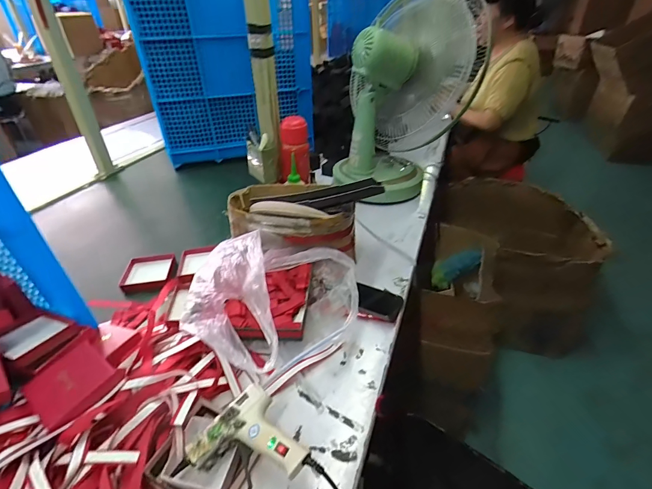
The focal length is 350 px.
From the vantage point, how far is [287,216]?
2.174 feet

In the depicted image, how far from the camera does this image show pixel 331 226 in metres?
0.668

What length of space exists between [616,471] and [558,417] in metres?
0.258

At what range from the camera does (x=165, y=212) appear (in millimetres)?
1007

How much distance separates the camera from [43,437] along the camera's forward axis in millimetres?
424

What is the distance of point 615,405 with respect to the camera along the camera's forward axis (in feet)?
4.331

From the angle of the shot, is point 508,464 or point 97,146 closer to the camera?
point 97,146

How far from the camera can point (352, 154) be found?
967mm

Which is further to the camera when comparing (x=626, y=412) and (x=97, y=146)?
(x=626, y=412)

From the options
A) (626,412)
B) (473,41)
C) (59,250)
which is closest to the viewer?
(473,41)

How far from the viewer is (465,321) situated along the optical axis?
0.864 m

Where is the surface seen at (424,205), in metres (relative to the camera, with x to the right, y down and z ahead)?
(0.277, -0.108, 0.981)

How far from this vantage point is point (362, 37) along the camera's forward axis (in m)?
0.838

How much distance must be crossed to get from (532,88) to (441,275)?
3.261 feet

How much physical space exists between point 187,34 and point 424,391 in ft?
4.208

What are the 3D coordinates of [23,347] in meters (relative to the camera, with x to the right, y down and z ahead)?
(-0.445, 0.152, 0.517)

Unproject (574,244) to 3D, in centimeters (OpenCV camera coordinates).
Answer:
(98.7, 0.1, 139.6)

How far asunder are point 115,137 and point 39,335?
61.62 inches

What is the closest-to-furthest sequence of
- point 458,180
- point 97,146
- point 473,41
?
point 473,41 → point 97,146 → point 458,180

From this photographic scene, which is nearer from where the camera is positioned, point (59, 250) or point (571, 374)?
point (59, 250)

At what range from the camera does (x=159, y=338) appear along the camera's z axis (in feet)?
1.948

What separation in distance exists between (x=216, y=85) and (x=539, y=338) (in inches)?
57.15

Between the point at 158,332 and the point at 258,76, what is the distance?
0.588 m
